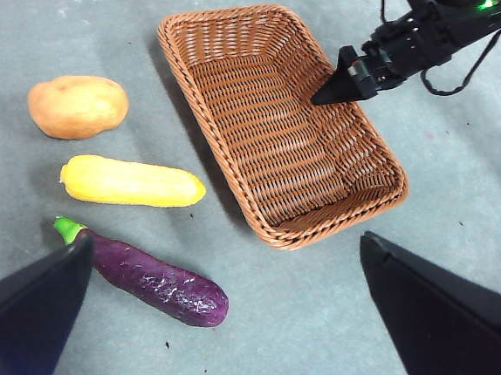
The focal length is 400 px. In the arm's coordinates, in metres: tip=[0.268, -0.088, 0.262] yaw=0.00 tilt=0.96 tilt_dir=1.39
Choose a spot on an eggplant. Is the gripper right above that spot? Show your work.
Eggplant: at (153, 275)
Spot straight below the gripper: (155, 357)
Gap right in the picture ≈ -0.011 m
Gap up in the picture ≈ 0.057 m
Picture right, in the arm's axes = (cos(yaw), sin(yaw)) = (cos(0.00), sin(0.00)) = (1.000, 0.000)
Picture up, in the arm's axes = (-sin(yaw), cos(yaw)) = (0.000, 1.000)
Move = gap right × picture right + gap up × picture up = -0.011 × (1.000, 0.000) + 0.057 × (0.000, 1.000) = (-0.011, 0.057) m
New position = tip + move = (0.268, -0.088) + (-0.011, 0.057) = (0.257, -0.031) m
Distance to move = √((-0.011)² + 0.057²) = 0.058 m
Lined up (within 0.02 m)? 0.058 ≥ 0.02, so no
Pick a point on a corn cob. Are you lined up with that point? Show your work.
Corn cob: at (132, 181)
Spot straight below the gripper: (155, 357)
Gap right in the picture ≈ -0.039 m
Gap up in the picture ≈ 0.141 m
Picture right, in the arm's axes = (cos(yaw), sin(yaw)) = (cos(0.00), sin(0.00)) = (1.000, 0.000)
Picture up, in the arm's axes = (-sin(yaw), cos(yaw)) = (0.000, 1.000)
Move = gap right × picture right + gap up × picture up = -0.039 × (1.000, 0.000) + 0.141 × (0.000, 1.000) = (-0.039, 0.141) m
New position = tip + move = (0.268, -0.088) + (-0.039, 0.141) = (0.229, 0.053) m
Distance to move = √((-0.039)² + 0.141²) = 0.146 m
Lined up (within 0.02 m)? 0.146 ≥ 0.02, so no
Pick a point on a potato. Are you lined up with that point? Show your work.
Potato: at (78, 107)
Spot straight below the gripper: (155, 357)
Gap right in the picture ≈ -0.098 m
Gap up in the picture ≈ 0.204 m
Picture right, in the arm's axes = (cos(yaw), sin(yaw)) = (cos(0.00), sin(0.00)) = (1.000, 0.000)
Picture up, in the arm's axes = (-sin(yaw), cos(yaw)) = (0.000, 1.000)
Move = gap right × picture right + gap up × picture up = -0.098 × (1.000, 0.000) + 0.204 × (0.000, 1.000) = (-0.098, 0.204) m
New position = tip + move = (0.268, -0.088) + (-0.098, 0.204) = (0.170, 0.116) m
Distance to move = √((-0.098)² + 0.204²) = 0.226 m
Lined up (within 0.02 m)? 0.226 ≥ 0.02, so no
